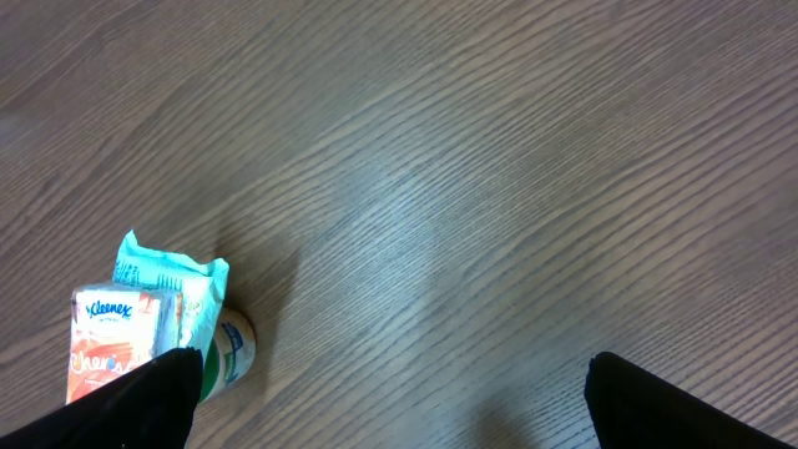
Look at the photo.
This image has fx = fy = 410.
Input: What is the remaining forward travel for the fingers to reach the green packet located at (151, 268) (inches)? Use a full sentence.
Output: The approach depth from the fingertips to the green packet located at (151, 268) is about 5.7in.
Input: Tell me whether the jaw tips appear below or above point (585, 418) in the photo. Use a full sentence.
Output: The jaw tips appear above point (585, 418) in the photo.
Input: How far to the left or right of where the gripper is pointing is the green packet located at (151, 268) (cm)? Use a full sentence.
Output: Laterally, the green packet located at (151, 268) lies away from the gripper tips by 15.4cm left.
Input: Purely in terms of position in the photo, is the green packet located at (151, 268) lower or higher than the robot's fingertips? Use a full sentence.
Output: The green packet located at (151, 268) is higher in the photo.
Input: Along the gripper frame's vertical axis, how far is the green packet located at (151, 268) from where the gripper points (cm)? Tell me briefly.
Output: The gripper should go 6.0cm down.
